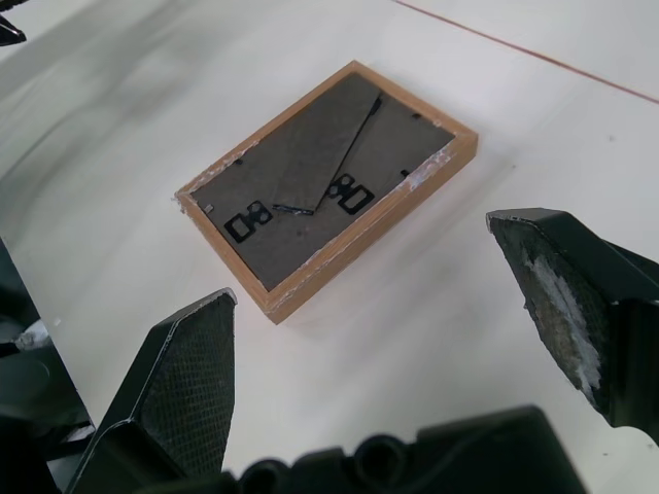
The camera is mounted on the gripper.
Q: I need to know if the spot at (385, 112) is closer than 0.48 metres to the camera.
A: yes
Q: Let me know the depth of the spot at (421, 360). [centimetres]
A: It's about 19.0 centimetres away.
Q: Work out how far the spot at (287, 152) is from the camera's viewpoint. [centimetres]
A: I'd say 23.6 centimetres.
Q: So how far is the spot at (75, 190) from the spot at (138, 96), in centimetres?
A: I get 10.0 centimetres.
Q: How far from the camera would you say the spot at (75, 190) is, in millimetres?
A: Depth: 303 millimetres.
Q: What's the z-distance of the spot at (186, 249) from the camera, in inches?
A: 10.2 inches.
